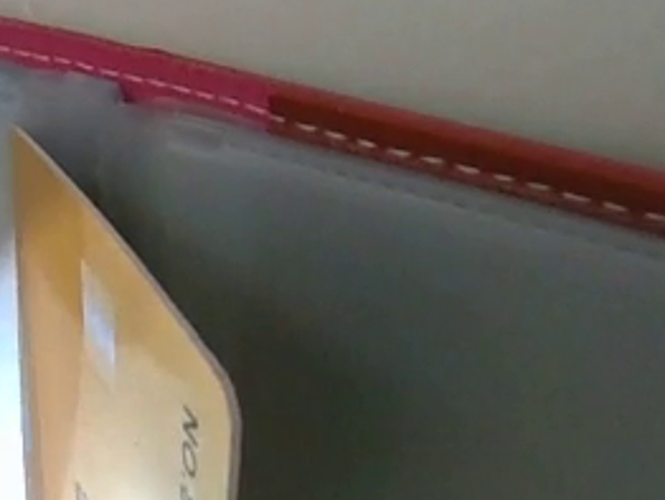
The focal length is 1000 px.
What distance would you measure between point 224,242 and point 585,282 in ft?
0.114

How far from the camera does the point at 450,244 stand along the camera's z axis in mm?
90

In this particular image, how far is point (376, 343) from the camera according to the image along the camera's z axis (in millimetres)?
96

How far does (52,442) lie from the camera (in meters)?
0.111

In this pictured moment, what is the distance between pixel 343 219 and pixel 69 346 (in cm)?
3.2

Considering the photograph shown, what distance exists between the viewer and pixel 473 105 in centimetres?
8.7

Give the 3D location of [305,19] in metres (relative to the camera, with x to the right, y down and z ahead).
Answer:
(-0.003, -0.020, 0.091)

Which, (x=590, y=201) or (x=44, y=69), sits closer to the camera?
(x=590, y=201)

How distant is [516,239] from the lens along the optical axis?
0.286 feet

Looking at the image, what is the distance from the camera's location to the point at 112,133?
0.102 meters

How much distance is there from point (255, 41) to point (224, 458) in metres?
0.039

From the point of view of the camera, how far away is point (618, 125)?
8.3 cm

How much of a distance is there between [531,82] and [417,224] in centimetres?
1.5

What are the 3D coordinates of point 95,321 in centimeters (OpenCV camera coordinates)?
(-2.3, 0.7, 9.6)

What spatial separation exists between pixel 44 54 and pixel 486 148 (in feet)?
0.157

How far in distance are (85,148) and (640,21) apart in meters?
0.053

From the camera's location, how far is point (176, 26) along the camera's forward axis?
0.319ft

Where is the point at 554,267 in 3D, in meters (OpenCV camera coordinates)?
(0.018, 0.002, 0.087)

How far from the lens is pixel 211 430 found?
0.079 metres
